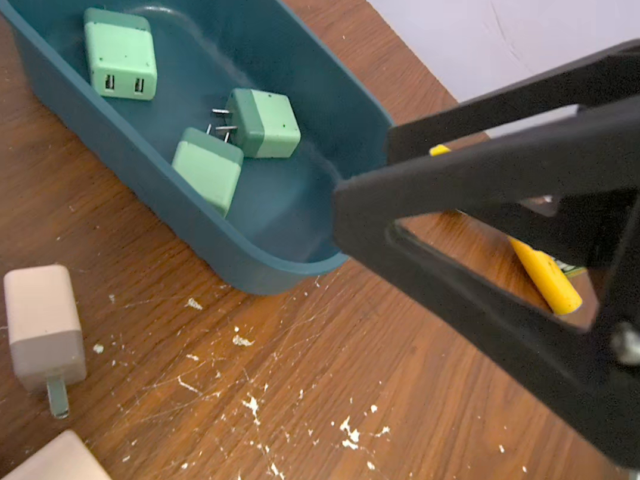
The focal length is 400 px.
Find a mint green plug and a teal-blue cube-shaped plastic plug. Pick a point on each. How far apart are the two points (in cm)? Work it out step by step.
Mint green plug: at (264, 136), depth ≈ 28.4 cm
Teal-blue cube-shaped plastic plug: at (118, 34), depth ≈ 26.0 cm
Difference in the image plane ≈ 10.9 cm
Depth difference = 28.4 − 26.0 = 2.4 cm
Total distance = √(difference in the image plane² + depth difference²) = √(10.9² + 2.4²) = 11.2 cm
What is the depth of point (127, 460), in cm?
20.3
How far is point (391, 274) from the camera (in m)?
0.104
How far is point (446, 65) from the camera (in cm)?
50.1
